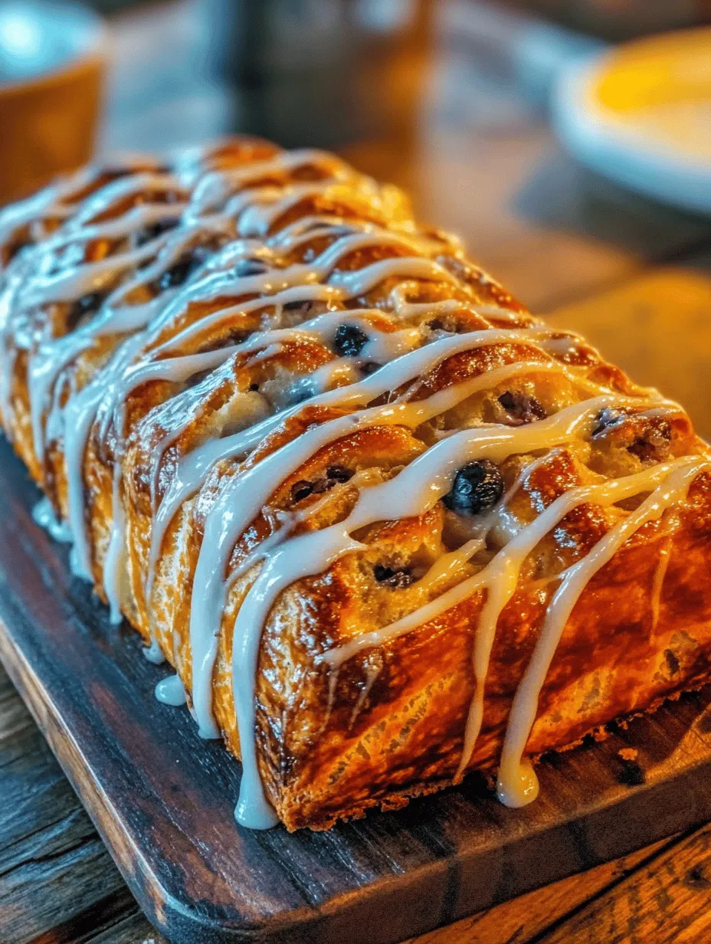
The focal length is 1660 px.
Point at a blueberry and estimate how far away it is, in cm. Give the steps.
Pixel: (475, 488)
Endpoints: (450, 509), (498, 468)
Size in pixels = √((498 - 450)² + (509 - 468)²) = 63 px
Actual size ≈ 1.3 cm
Depth = focal length · actual size / size in pixels = 1660 · 1.3 / 63 = 34.3 cm
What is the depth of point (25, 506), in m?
0.433
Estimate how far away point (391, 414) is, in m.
0.348
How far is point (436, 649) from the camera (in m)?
0.325
